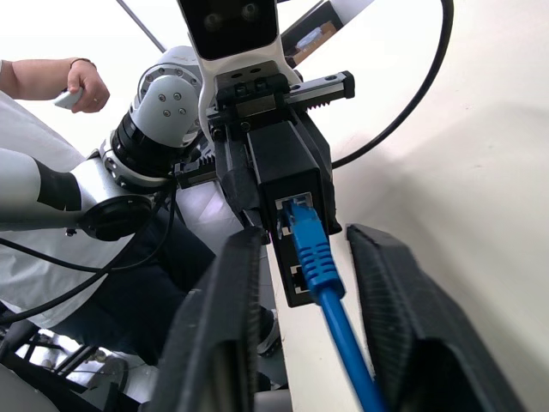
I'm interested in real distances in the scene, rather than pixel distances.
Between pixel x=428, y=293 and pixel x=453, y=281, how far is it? approx 5.3 in
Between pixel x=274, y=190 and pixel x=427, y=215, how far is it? approx 5.6 in
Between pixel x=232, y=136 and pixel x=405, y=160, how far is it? approx 6.5 in
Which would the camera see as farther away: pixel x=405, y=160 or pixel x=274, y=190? That would be pixel x=405, y=160.
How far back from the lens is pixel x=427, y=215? 8.6 in or so.
